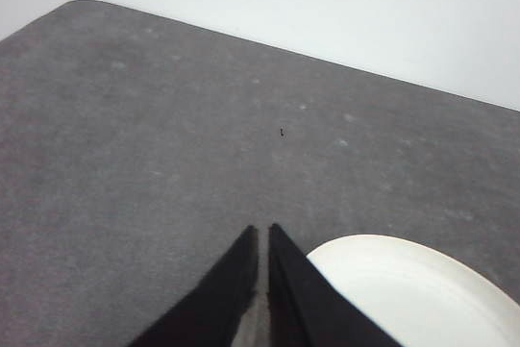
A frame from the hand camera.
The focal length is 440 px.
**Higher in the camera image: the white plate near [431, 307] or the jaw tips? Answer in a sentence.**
In the camera image, the jaw tips appear higher than the white plate near [431, 307].

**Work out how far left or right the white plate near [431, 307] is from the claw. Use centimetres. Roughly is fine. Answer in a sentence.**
Lining my fingers up with the white plate near [431, 307] takes a sideways move of 13 centimetres to the right.

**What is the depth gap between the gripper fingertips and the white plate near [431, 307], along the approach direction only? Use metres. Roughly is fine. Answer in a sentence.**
Along where the gripper points, the separation between its tips and the white plate near [431, 307] is 0.16 metres.

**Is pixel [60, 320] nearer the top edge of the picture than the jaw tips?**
No.

